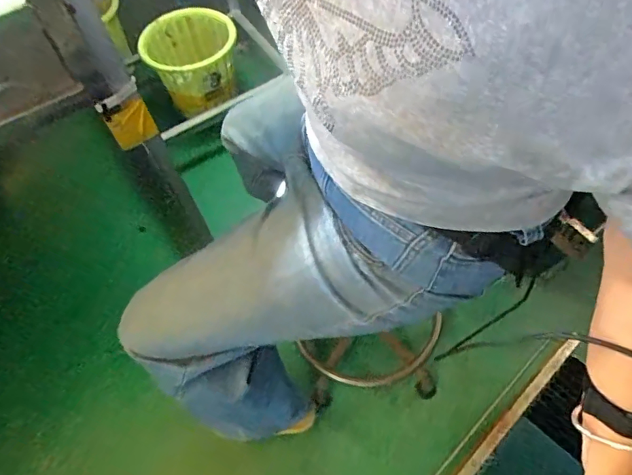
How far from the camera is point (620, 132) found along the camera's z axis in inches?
7.24

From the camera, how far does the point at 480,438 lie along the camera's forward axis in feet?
2.317

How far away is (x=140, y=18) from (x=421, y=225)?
1.206 metres

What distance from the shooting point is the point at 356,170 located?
38.8 cm

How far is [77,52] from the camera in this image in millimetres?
568

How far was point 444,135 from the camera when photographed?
22.8 cm

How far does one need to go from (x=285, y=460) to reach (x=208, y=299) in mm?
574

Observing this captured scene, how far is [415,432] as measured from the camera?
97.7 centimetres

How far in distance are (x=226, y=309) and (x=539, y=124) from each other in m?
0.374

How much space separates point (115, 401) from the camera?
1068 mm

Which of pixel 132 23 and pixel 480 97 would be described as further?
pixel 132 23

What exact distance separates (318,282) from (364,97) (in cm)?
27.0

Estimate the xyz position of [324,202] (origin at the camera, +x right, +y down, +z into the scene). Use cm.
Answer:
(1.0, -3.9, 51.4)

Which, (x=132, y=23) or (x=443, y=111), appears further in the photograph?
(x=132, y=23)

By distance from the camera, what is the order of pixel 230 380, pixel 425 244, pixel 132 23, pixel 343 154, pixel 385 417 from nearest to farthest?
1. pixel 343 154
2. pixel 425 244
3. pixel 230 380
4. pixel 385 417
5. pixel 132 23

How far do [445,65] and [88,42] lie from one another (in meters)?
0.512

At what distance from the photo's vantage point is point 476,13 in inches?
7.68

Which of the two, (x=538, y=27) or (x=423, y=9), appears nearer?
(x=538, y=27)

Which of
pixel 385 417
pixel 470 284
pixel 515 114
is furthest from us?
pixel 385 417

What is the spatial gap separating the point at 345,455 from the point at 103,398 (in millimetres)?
547

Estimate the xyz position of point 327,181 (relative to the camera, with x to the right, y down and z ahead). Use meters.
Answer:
(0.012, -0.058, 0.485)

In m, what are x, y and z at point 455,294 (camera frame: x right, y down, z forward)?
(0.148, 0.061, 0.495)

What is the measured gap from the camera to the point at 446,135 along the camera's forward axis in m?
0.228
